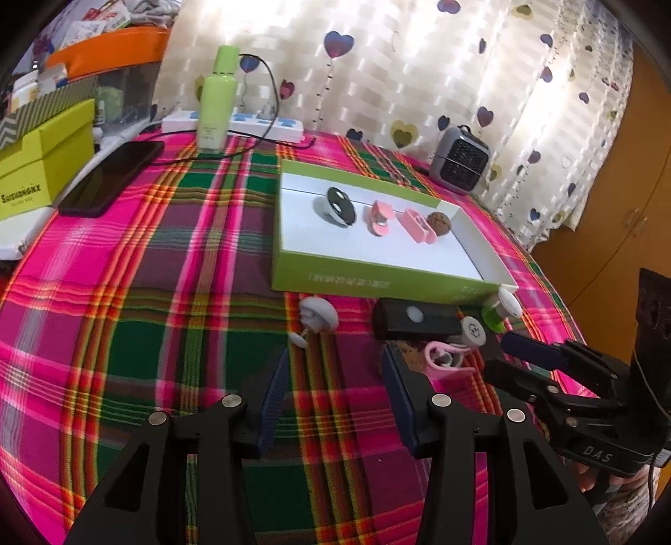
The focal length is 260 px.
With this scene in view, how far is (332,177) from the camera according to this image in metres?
0.261

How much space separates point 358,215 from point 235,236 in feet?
0.439

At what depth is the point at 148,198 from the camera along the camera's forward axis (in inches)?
7.62

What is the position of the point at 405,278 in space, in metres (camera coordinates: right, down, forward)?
(0.050, -0.005, 0.179)

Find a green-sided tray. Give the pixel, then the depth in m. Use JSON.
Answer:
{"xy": [378, 275], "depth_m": 0.172}

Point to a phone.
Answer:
(111, 178)

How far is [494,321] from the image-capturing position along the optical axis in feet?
0.704

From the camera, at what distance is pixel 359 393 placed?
0.465ft

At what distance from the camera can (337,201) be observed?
0.782 feet

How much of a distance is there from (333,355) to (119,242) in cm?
18.9

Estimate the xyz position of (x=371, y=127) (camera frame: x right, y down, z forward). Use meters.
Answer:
(0.087, -0.376, 0.530)

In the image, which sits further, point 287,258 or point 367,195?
point 367,195

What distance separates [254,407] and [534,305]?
37.0cm

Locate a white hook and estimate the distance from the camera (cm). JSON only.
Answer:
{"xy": [318, 315], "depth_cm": 14.5}

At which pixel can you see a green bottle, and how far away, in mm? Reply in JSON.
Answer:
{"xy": [217, 99], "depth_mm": 234}

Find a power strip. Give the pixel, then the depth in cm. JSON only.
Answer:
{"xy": [235, 123], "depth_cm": 33.9}

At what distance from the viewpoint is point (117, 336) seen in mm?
112

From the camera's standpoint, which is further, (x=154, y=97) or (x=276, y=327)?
(x=154, y=97)

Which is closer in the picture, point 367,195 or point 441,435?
point 441,435

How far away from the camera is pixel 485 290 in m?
0.211

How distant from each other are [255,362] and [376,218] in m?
0.182

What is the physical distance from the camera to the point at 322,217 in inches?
9.70
